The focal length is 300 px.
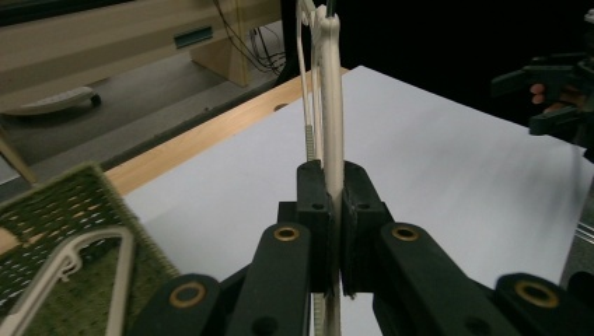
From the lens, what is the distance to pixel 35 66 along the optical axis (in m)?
1.112

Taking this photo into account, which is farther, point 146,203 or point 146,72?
point 146,72

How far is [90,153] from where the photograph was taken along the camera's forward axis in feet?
4.566

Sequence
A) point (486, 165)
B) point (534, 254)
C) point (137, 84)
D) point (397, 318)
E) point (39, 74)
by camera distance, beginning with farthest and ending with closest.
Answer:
point (137, 84)
point (39, 74)
point (486, 165)
point (534, 254)
point (397, 318)

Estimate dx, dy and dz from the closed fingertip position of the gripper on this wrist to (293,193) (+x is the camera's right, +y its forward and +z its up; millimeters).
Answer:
(-14, 333, -33)

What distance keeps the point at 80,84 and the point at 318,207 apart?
4.969ft

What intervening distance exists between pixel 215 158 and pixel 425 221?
0.332m

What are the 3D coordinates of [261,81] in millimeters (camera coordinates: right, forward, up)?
(-215, 1890, 532)

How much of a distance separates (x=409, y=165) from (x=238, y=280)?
0.468m

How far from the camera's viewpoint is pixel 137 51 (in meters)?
1.347

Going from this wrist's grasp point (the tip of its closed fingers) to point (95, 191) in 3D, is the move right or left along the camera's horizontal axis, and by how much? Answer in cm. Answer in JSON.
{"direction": "left", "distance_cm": 23.0}

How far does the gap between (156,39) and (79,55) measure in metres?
0.321

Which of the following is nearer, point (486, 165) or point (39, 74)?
point (486, 165)

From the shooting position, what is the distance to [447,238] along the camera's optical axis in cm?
39.2

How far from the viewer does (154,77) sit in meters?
1.928

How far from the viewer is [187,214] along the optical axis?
1.359ft

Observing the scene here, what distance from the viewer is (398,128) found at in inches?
22.35

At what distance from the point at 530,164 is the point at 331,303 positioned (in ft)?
1.826

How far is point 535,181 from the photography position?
468 mm

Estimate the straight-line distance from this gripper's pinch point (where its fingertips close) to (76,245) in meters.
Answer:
0.337

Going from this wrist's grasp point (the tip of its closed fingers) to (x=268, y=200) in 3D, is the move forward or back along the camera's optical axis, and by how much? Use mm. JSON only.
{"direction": "forward", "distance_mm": 323}

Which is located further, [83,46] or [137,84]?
[137,84]

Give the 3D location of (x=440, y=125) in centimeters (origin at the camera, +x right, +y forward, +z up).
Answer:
(27.6, 57.6, 8.0)

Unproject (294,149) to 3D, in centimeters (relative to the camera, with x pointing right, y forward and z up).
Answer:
(-0.1, 51.9, 3.1)

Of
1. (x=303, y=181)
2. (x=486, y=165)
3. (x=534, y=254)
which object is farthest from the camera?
(x=486, y=165)

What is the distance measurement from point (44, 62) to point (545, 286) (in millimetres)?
1513

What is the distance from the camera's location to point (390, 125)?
57.5 centimetres
